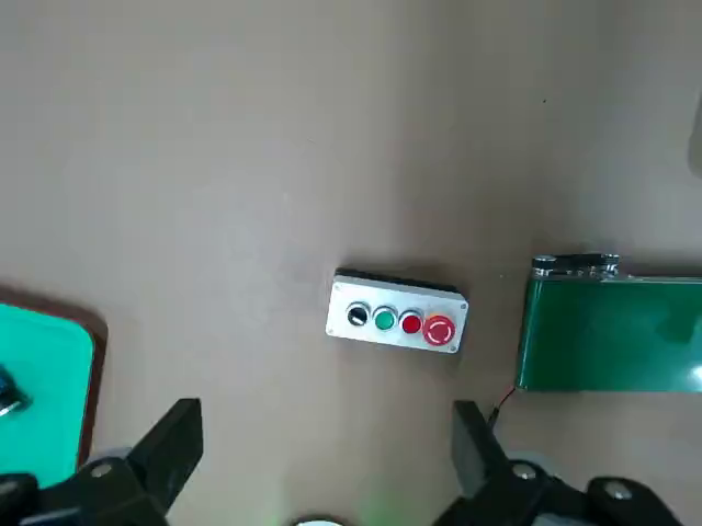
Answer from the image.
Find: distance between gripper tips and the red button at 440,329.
~0.373 m

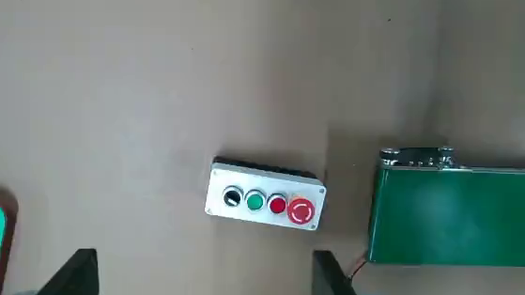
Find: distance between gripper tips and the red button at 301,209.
~0.380 m

